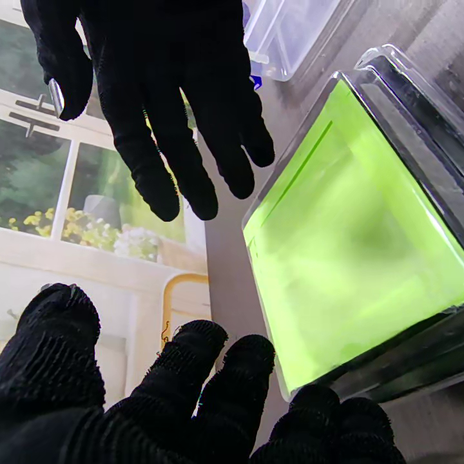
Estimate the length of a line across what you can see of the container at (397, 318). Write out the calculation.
Physical span ≈ 14.1 cm
Edge pixels: (355, 70), (462, 379)
Apparent span = sqrt((462 - 355)^2 + (379 - 70)^2) = 327 px
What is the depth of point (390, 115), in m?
0.152
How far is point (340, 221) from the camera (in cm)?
16.4
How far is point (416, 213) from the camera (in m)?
0.126
